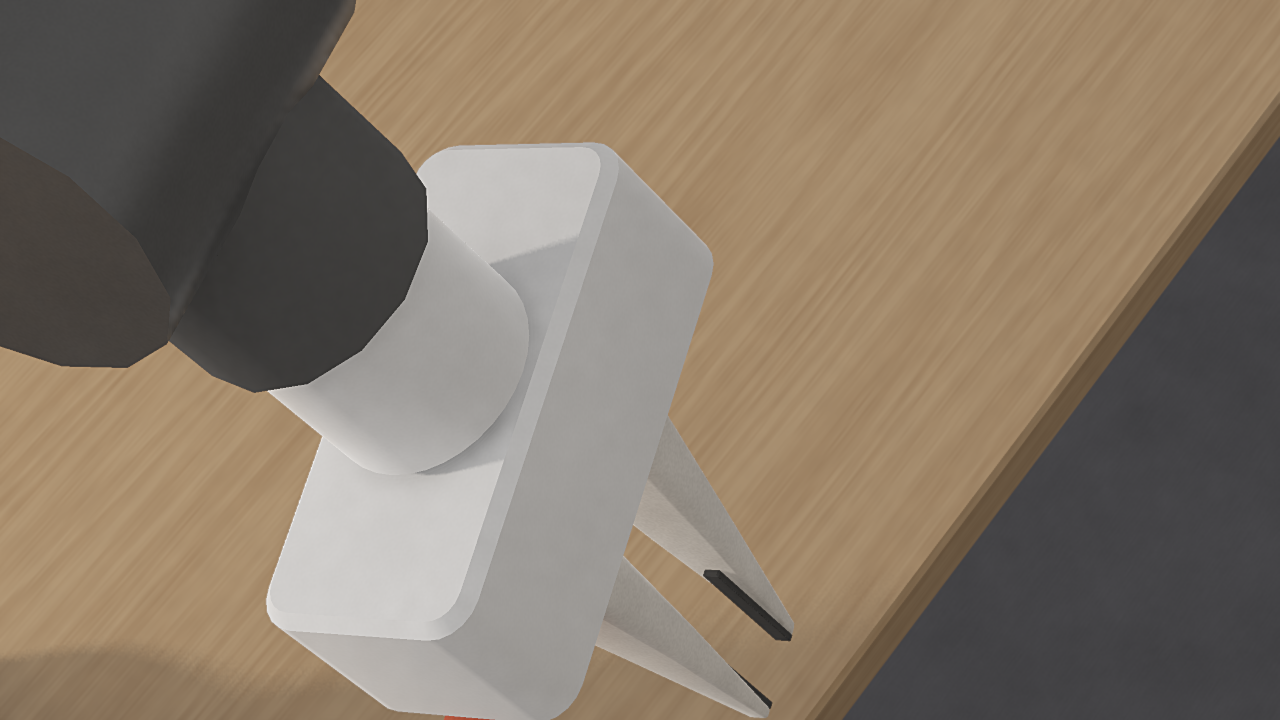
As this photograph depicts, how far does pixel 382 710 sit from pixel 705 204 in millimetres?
221

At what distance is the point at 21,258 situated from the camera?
655mm

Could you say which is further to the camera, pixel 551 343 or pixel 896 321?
pixel 896 321

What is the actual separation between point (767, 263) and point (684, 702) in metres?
0.17

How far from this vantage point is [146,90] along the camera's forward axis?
0.64 metres

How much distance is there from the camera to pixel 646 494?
2.660 feet

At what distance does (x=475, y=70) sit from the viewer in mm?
1345

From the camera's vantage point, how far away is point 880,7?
1.35 m

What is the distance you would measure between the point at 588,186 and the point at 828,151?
561 mm

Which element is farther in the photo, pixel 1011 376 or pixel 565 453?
pixel 1011 376

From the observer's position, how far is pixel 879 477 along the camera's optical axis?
4.079 ft

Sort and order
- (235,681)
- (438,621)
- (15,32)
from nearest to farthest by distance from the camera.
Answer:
(15,32) → (438,621) → (235,681)

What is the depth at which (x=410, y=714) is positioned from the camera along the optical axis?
3.947ft

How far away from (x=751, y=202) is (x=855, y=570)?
0.496ft

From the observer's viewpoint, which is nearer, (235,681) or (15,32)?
(15,32)

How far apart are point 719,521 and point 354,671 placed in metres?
0.10

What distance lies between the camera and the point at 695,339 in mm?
1277

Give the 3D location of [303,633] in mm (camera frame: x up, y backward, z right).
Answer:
(-54, -748, -66)

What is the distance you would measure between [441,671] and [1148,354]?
151.3 cm

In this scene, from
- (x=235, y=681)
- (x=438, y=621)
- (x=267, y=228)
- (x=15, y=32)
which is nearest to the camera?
(x=15, y=32)

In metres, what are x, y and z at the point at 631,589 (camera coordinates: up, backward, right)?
(-0.048, -0.793, -0.002)

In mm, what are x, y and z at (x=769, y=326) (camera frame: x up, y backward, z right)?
(11, -1278, 44)

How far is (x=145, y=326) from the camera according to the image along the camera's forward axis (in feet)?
2.16
